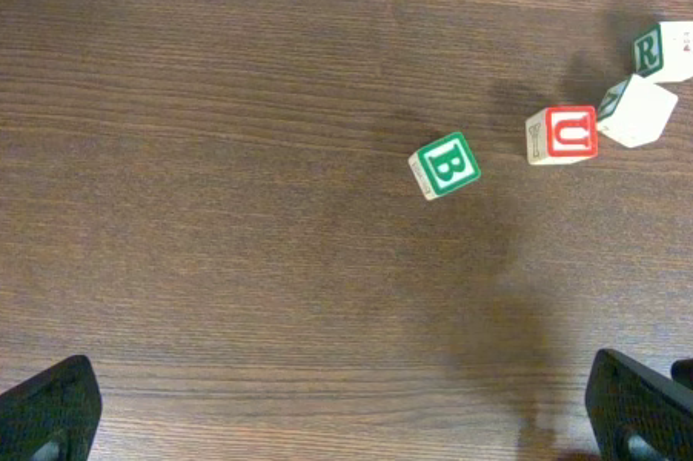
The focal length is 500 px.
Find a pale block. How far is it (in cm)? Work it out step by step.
Location: (675, 46)
Endpoints: (673, 22), (673, 82)
Apparent span = 82 - 22 = 60 px
Real span: about 3.6 cm
Distance = focal length * real span / apparent span = 500 * 3.6 / 60 = 30.0 cm
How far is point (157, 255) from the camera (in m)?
0.32
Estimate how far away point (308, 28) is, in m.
0.33
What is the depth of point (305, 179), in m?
0.32
